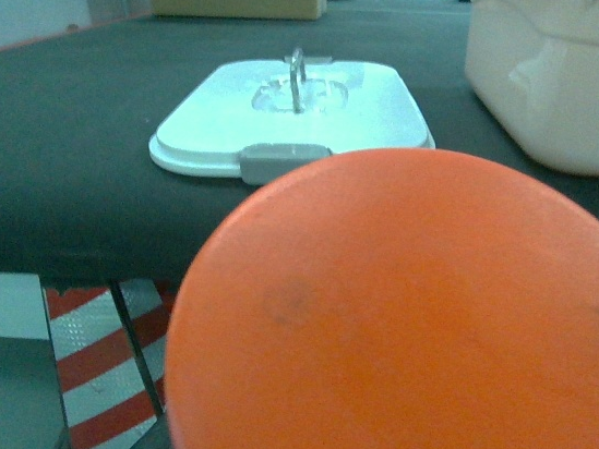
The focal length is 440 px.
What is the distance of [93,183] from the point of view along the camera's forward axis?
1.140 feet

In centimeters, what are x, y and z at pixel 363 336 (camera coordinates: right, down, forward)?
(0.9, 1.6, 6.3)

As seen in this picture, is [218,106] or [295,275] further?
[218,106]

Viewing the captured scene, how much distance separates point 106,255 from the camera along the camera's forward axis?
0.341 m

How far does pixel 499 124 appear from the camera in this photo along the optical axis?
427 mm

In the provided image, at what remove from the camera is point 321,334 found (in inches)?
2.51

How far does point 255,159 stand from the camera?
33.2 cm

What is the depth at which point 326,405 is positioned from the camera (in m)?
0.058

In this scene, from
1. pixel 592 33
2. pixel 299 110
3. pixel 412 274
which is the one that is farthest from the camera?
pixel 299 110

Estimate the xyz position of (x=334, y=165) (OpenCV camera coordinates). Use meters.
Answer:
(0.007, -0.012, 0.086)

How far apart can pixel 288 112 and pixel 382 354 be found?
39.3cm

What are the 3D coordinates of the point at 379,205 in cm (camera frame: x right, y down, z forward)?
(1.4, -0.3, 7.7)

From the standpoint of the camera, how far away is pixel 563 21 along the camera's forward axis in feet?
0.874

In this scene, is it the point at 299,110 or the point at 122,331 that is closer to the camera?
the point at 299,110

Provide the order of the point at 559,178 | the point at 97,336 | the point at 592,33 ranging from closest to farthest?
the point at 592,33, the point at 559,178, the point at 97,336

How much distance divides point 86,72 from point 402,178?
0.676 metres

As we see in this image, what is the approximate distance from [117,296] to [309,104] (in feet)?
1.522

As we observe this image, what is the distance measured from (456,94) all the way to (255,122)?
0.275 m

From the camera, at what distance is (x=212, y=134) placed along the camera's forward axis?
37.5cm

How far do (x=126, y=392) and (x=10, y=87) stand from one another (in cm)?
52.1

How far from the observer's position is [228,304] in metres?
0.069

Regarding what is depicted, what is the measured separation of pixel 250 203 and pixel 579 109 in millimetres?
289

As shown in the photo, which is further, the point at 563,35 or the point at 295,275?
the point at 563,35
